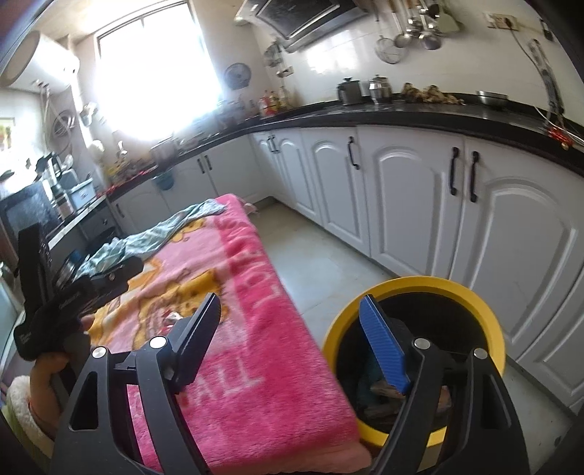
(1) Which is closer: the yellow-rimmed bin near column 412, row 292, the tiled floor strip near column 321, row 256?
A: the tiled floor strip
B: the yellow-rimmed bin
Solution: B: the yellow-rimmed bin
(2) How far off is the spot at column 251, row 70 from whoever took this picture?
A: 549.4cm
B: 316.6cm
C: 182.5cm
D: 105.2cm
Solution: C: 182.5cm
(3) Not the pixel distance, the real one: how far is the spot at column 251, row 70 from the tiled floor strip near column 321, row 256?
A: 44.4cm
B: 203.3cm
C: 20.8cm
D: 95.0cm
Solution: B: 203.3cm
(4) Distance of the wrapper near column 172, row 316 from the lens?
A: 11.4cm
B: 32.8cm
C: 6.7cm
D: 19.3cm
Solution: B: 32.8cm
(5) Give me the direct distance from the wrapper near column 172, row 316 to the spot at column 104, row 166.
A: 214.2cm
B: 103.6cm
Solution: A: 214.2cm
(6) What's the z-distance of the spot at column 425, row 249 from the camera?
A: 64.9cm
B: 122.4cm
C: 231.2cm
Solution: A: 64.9cm
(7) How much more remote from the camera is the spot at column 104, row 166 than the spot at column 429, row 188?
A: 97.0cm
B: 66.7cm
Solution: A: 97.0cm
